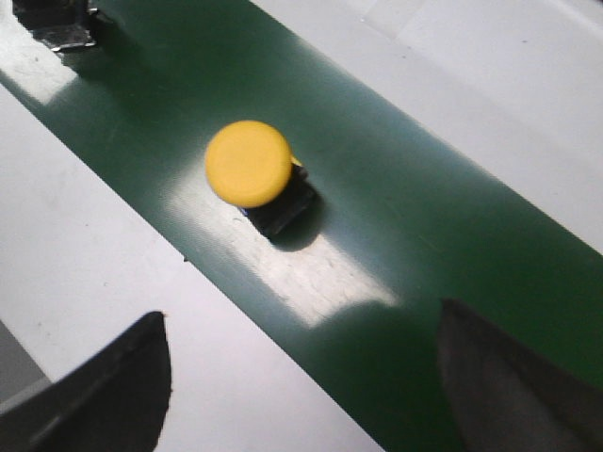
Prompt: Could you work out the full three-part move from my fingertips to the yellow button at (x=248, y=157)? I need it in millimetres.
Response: 24 mm left; 27 mm up; 86 mm forward

